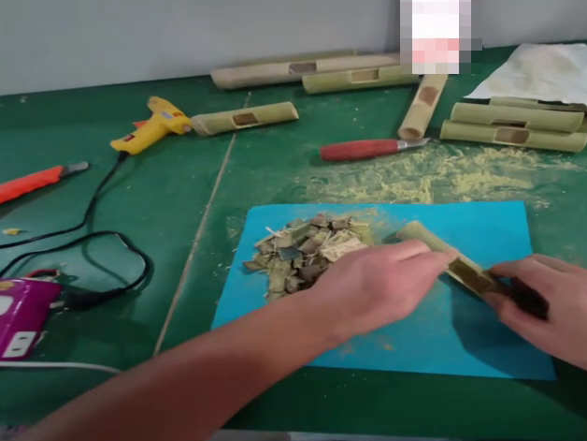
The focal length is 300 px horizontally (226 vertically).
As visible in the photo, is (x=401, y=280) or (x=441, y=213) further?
(x=441, y=213)

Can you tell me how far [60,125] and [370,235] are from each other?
0.566 metres

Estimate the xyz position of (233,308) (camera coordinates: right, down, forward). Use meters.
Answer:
(-0.054, 0.114, 0.317)

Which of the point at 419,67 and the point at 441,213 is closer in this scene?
the point at 441,213

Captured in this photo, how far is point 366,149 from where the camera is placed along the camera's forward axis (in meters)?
0.350

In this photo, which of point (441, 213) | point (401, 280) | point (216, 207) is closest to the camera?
point (401, 280)

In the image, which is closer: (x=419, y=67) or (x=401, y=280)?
(x=401, y=280)

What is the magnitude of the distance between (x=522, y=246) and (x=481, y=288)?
74 millimetres

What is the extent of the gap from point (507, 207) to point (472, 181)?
0.055 m

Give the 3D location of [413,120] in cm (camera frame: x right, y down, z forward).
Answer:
(14.4, -15.9, 35.2)

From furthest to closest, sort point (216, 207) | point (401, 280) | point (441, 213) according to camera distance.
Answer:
point (216, 207) > point (441, 213) > point (401, 280)

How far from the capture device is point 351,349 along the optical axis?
0.817 feet

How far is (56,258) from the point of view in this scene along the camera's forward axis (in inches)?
17.52

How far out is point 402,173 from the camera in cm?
33.7

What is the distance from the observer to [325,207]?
34.7 cm

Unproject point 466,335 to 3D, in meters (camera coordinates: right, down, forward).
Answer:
(0.141, 0.127, 0.217)

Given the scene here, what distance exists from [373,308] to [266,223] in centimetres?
19.4

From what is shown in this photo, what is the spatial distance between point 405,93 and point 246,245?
345mm

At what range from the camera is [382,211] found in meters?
0.316

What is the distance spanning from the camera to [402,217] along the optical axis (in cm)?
30.4

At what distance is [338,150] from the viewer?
35.6cm

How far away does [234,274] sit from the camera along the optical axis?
0.337 metres

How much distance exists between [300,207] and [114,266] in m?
0.224
